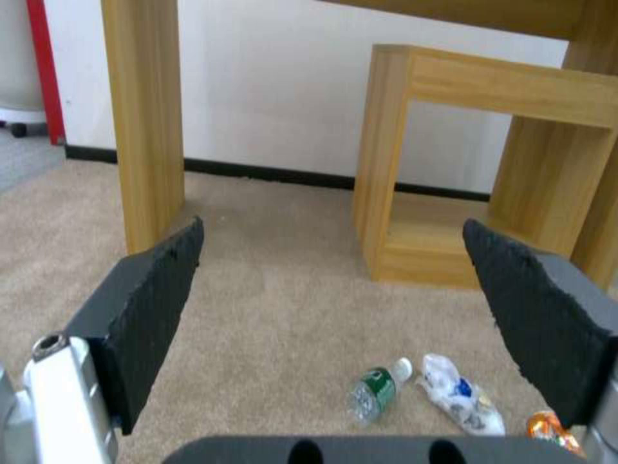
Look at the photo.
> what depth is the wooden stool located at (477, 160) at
The wooden stool located at (477, 160) sits about 141 cm away.
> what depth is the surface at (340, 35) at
The surface at (340, 35) sits about 126 cm away.
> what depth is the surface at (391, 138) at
The surface at (391, 138) sits about 80 cm away.
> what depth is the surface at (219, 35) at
The surface at (219, 35) sits about 123 cm away.
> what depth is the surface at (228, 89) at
The surface at (228, 89) sits about 129 cm away.
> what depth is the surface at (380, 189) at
The surface at (380, 189) sits about 87 cm away.
